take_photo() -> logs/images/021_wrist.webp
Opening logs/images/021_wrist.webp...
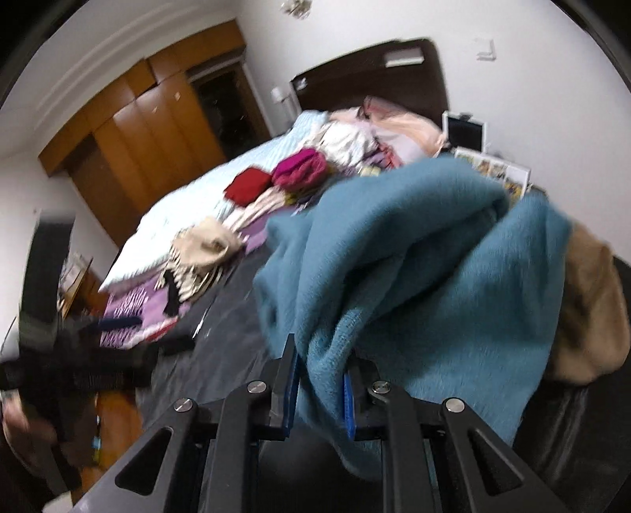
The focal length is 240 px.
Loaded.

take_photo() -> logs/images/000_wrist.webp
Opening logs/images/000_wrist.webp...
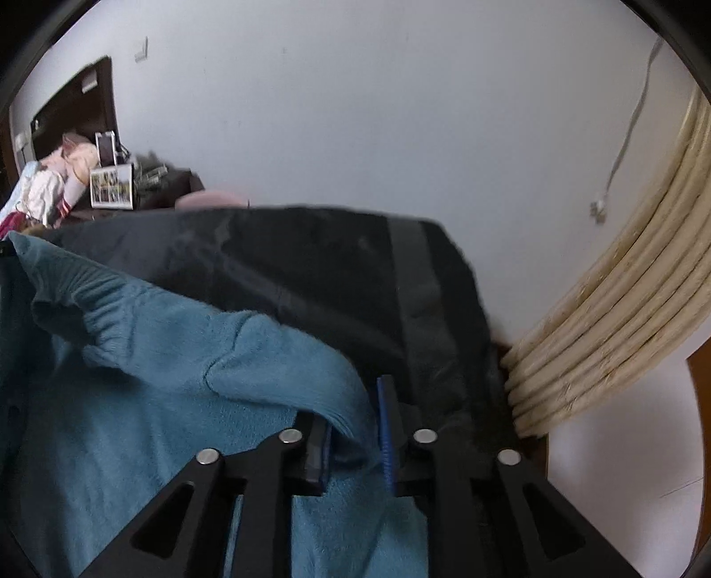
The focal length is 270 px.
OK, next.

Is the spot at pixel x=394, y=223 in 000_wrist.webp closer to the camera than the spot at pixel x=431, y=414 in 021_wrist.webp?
no
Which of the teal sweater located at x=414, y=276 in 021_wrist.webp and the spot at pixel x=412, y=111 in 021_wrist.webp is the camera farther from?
spot at pixel x=412, y=111 in 021_wrist.webp
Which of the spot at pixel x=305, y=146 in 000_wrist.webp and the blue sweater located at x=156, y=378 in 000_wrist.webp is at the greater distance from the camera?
spot at pixel x=305, y=146 in 000_wrist.webp
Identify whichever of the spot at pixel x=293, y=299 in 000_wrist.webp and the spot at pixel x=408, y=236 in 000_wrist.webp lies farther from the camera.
spot at pixel x=408, y=236 in 000_wrist.webp
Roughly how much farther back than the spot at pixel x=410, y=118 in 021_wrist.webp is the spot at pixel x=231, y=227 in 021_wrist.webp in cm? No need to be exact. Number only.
23
